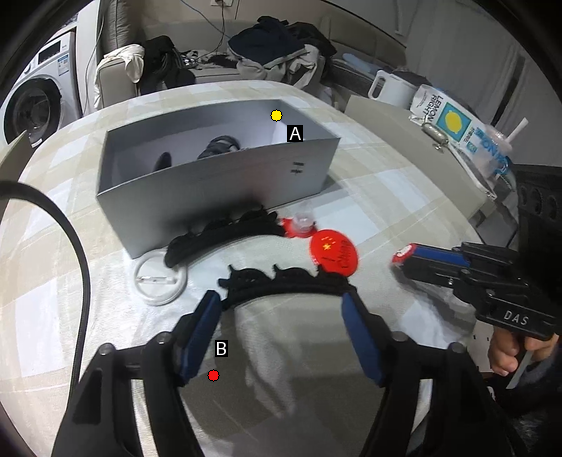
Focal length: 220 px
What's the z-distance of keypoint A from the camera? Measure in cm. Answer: About 21.7 centimetres.
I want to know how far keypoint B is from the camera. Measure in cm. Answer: About 10.2 centimetres.
